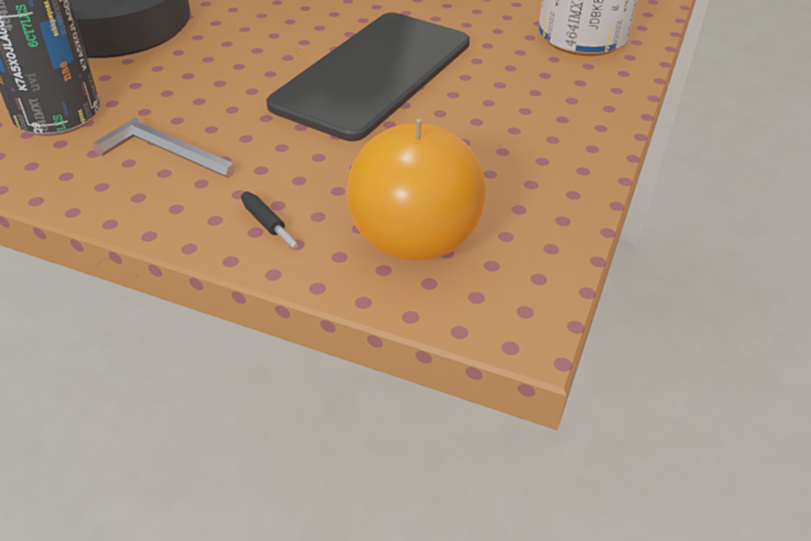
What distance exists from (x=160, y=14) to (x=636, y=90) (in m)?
0.333

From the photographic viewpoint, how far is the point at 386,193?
14.31 inches

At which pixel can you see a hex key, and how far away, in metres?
(163, 144), 0.467 metres

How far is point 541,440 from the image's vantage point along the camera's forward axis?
111.3cm

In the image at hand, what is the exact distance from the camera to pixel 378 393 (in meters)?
1.169

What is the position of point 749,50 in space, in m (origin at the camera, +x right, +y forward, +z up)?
(0.857, 1.961, 0.548)

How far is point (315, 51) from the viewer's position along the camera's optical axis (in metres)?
0.563

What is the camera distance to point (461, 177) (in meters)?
0.368

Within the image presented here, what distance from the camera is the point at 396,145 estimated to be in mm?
370

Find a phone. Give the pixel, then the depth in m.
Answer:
(368, 76), 0.523 m

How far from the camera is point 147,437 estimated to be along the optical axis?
1.107 metres

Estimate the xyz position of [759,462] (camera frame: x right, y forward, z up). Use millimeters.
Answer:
(490, 1093, -266)

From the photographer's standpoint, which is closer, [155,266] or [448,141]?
[448,141]

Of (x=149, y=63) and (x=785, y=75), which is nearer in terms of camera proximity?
(x=149, y=63)

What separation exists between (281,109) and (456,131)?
110 mm

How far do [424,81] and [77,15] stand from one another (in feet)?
0.775

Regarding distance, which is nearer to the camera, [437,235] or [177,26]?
[437,235]

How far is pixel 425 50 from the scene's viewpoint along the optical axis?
0.550 metres

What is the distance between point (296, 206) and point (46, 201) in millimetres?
138
